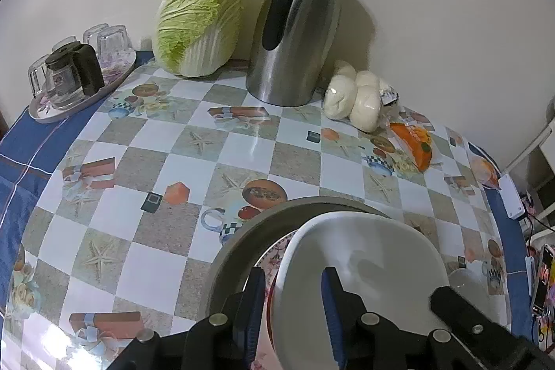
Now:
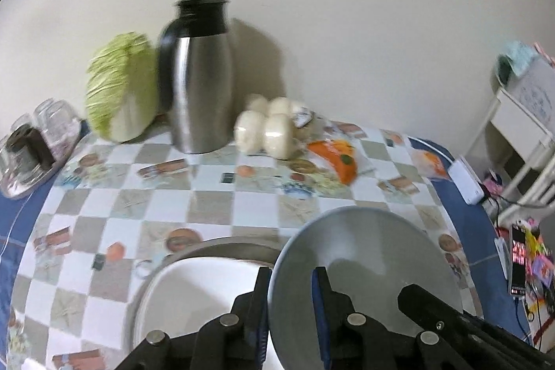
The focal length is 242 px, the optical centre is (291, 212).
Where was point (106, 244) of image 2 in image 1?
[164, 183]
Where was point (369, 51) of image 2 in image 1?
[454, 52]
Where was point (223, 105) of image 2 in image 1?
[317, 62]
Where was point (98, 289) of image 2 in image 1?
[147, 236]
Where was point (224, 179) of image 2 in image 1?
[309, 137]
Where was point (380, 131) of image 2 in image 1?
[445, 129]
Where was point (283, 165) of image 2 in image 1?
[365, 137]
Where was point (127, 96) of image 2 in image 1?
[212, 27]
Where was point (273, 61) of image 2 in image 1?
[365, 34]
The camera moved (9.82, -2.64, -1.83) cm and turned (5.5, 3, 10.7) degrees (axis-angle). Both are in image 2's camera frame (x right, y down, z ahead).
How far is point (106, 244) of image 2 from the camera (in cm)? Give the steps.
Match in image 1: (164, 183)
Lens distortion: too large to triangulate
Estimated depth ≈ 26.7 cm
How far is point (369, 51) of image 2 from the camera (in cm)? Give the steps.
Match in image 1: (454, 52)
Lens distortion: too large to triangulate
Estimated depth ≈ 41.0 cm
